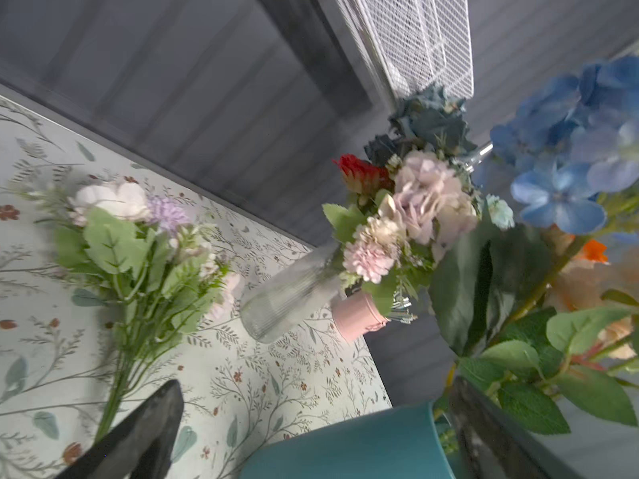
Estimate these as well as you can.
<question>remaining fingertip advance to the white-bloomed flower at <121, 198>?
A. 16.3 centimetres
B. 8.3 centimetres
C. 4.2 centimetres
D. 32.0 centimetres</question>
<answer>A.</answer>
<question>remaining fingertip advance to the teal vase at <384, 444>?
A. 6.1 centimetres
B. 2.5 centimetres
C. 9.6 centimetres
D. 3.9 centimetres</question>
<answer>A.</answer>
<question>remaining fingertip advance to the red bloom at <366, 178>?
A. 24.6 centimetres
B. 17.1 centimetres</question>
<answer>A.</answer>
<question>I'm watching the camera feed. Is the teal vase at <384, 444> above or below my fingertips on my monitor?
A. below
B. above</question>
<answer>A.</answer>
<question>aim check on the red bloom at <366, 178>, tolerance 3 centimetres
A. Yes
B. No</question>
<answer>B.</answer>
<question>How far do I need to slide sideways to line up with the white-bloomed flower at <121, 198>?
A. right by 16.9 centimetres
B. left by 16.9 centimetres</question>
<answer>B.</answer>
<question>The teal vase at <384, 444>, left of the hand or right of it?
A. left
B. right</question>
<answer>B.</answer>
